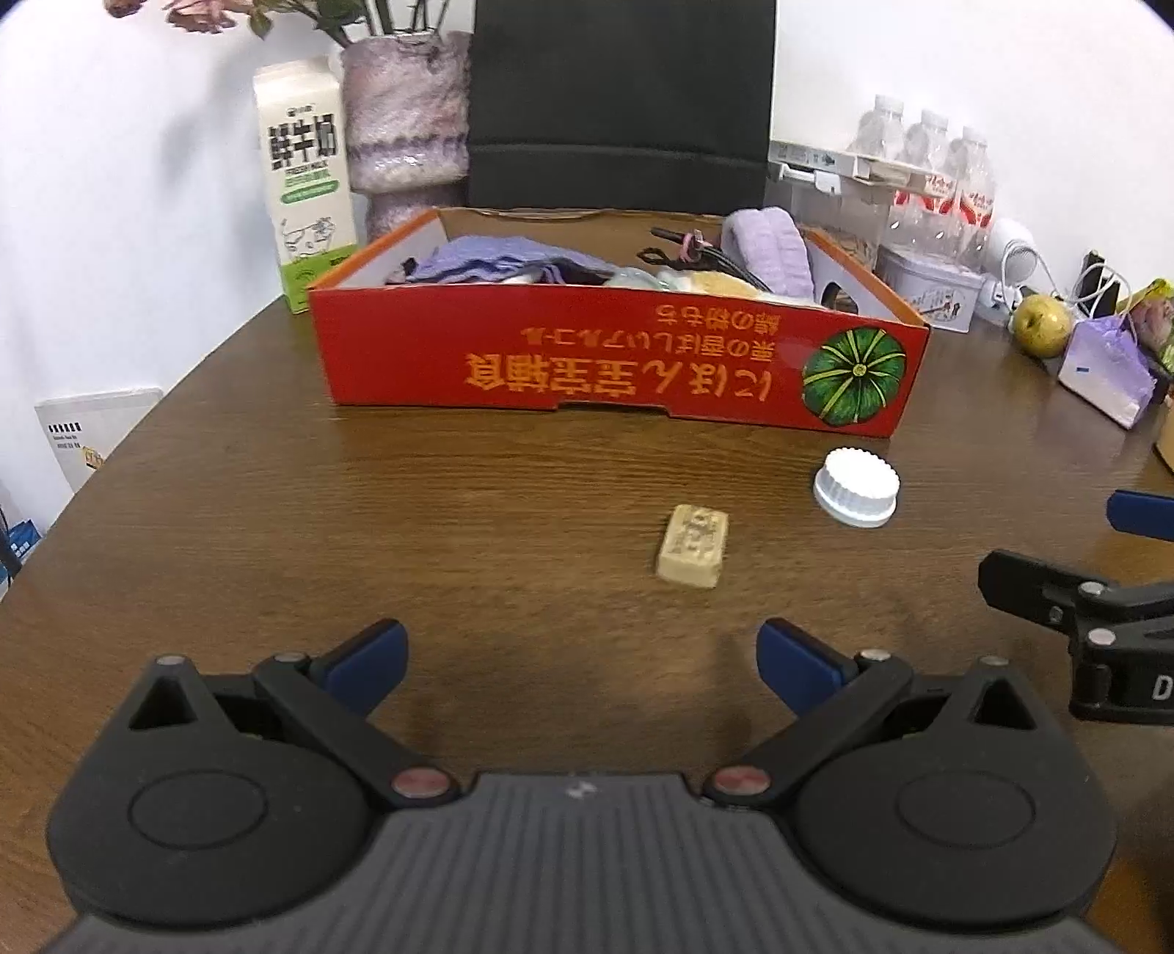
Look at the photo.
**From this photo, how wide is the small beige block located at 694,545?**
For the small beige block located at 694,545, the width is 2.3 centimetres.

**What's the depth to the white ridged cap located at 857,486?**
Looking through the camera, the white ridged cap located at 857,486 is about 21.7 centimetres away.

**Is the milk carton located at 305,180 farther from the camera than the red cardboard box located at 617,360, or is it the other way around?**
In terms of distance to the camera, between the milk carton located at 305,180 and the red cardboard box located at 617,360 the larger belongs to the milk carton.

